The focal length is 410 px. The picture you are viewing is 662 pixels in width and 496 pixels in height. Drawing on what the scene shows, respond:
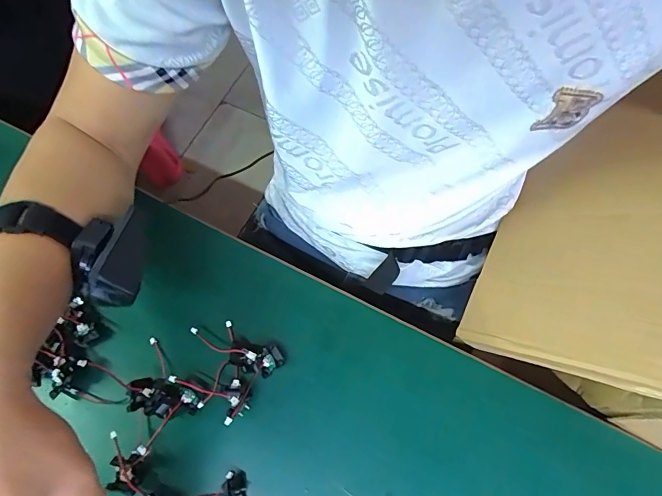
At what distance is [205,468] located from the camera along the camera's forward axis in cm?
32.4

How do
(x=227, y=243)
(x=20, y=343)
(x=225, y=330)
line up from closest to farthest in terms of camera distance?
1. (x=20, y=343)
2. (x=225, y=330)
3. (x=227, y=243)

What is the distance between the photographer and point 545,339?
1.121 feet

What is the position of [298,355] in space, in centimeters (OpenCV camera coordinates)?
(-2.8, 9.2, 35.3)

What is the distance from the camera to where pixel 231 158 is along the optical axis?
131.4 cm

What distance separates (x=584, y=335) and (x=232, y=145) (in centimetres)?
118.2

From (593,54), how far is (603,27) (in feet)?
0.060

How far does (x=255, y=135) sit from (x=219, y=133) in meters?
0.122

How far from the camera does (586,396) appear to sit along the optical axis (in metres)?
0.379

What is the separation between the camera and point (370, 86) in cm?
28.4

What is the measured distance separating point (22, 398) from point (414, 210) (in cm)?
33.2

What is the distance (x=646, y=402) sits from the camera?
30.7 centimetres

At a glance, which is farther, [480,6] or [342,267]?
[342,267]

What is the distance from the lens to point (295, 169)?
400mm

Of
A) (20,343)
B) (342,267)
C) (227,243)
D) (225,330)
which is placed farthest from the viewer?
(342,267)

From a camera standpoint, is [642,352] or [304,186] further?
[304,186]

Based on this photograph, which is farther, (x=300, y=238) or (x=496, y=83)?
(x=300, y=238)

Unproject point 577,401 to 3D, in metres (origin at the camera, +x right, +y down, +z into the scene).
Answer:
(0.227, 0.142, 0.380)

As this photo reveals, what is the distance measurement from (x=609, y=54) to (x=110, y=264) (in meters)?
0.338

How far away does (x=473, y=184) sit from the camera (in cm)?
38.2

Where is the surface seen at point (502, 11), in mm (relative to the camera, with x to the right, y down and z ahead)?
(95, -131, 228)

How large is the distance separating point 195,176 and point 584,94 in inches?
43.97

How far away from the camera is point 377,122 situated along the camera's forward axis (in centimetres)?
31.1
